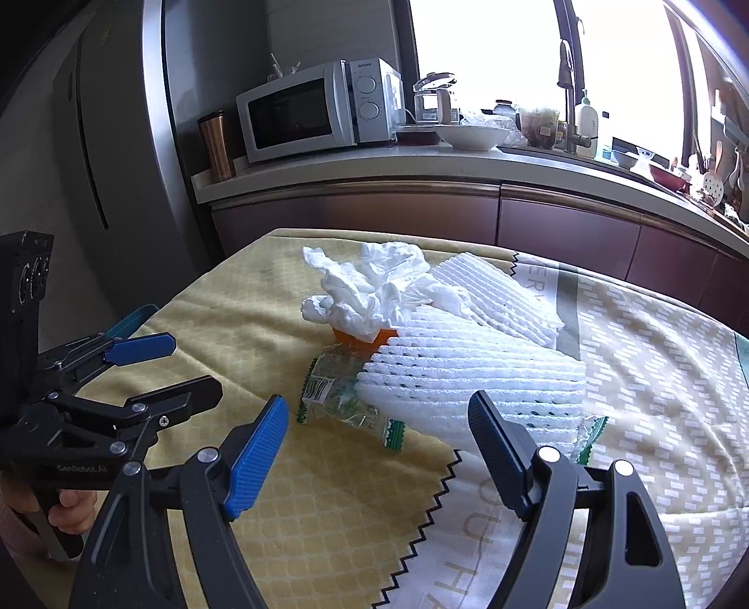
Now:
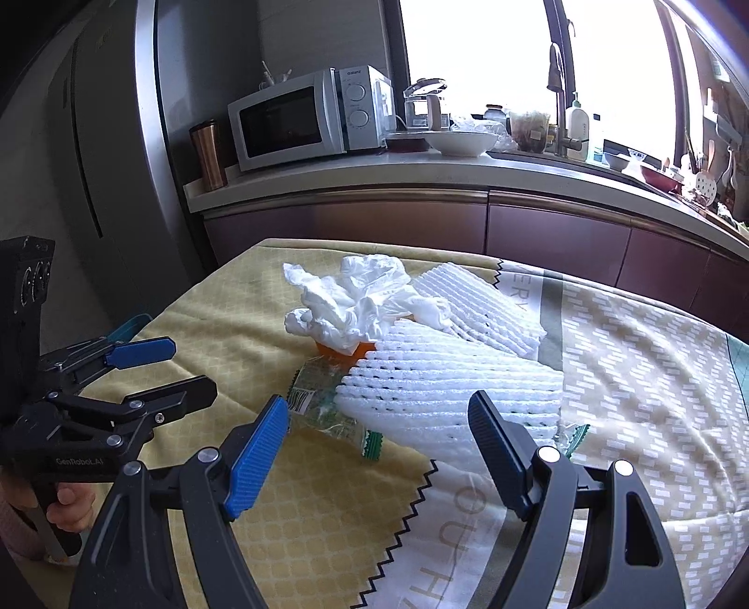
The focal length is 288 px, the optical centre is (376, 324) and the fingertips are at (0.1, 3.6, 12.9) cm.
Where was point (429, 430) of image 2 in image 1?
[455, 419]
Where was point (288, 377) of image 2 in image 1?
[304, 366]
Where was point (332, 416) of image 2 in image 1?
[353, 404]
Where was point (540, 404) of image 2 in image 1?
[565, 395]
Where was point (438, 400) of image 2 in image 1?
[464, 389]
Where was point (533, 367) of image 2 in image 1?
[556, 356]
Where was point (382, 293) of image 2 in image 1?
[404, 280]
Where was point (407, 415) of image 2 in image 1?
[432, 404]
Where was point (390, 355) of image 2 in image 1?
[413, 341]
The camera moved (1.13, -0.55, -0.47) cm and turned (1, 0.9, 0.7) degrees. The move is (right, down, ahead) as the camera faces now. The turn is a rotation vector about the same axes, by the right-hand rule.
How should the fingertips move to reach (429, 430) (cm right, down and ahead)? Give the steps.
Same point in image 1: (455, 419)
Lens distortion: too large to triangulate
Estimated depth ~ 12.9 cm
Right of the camera ~ 2.5 cm
Down from the camera ~ 5.0 cm
From the fingertips = (right, down, depth) - fingertips = (2.5, 5.0, 12.9) - (0.1, 3.6, 12.9) = (2.4, 1.4, 0.0) cm
Between the fingers? maybe
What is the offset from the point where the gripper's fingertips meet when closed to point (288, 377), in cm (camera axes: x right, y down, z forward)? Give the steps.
Same point in image 1: (304, 366)
Lens distortion: too large to triangulate
Estimated depth ~ 21.5 cm
Right of the camera ~ -6.9 cm
Down from the camera ~ 4.1 cm
From the fingertips = (right, down, depth) - fingertips = (-6.9, 4.1, 21.5) - (0.1, 3.6, 12.9) = (-7.0, 0.5, 8.6) cm
Between the fingers? no
